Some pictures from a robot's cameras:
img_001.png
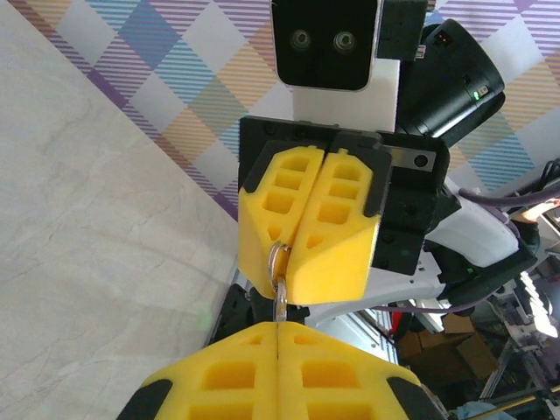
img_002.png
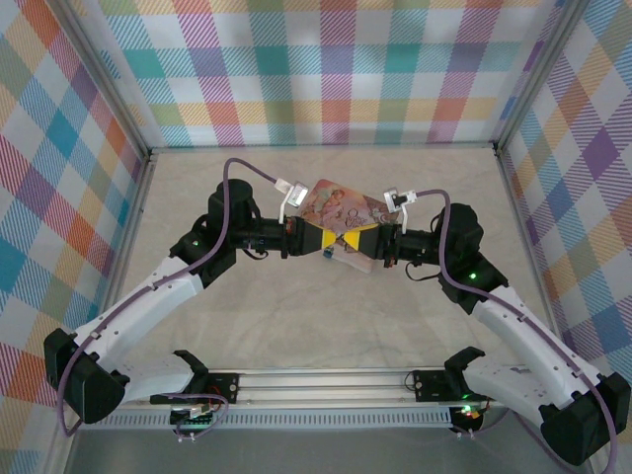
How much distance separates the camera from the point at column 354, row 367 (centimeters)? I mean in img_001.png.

Looks like 6.8 centimeters.

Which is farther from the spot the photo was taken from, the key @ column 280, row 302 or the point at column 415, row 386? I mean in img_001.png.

It's the key @ column 280, row 302.

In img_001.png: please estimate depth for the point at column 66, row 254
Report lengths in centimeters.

The depth is 41.2 centimeters.

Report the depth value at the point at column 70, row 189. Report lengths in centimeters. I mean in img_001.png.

About 46.6 centimeters.

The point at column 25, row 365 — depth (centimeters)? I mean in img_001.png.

About 32.4 centimeters from the camera.

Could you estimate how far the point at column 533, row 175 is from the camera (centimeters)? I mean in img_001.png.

Roughly 65.9 centimeters from the viewpoint.

